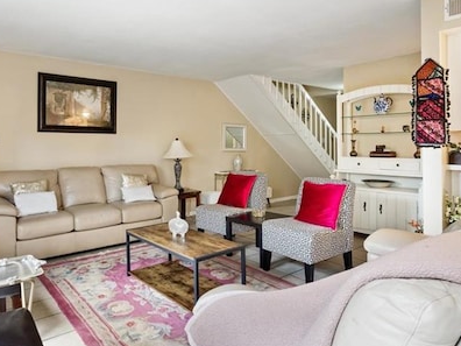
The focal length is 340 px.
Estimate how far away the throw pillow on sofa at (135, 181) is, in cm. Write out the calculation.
Edge pixels: (121, 180), (148, 180)
Actual size ≈ 36.9 cm
Size in pixels = 148 - 121 = 27 px
Distance = focal length × actual size / size in pixels = 340 × 36.9 / 27 = 464.7 cm
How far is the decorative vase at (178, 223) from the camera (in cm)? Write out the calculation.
Edge pixels: (177, 210), (177, 237)
Actual size ≈ 24.6 cm
Size in pixels = 237 - 210 = 27 px
Distance = focal length × actual size / size in pixels = 340 × 24.6 / 27 = 309.8 cm
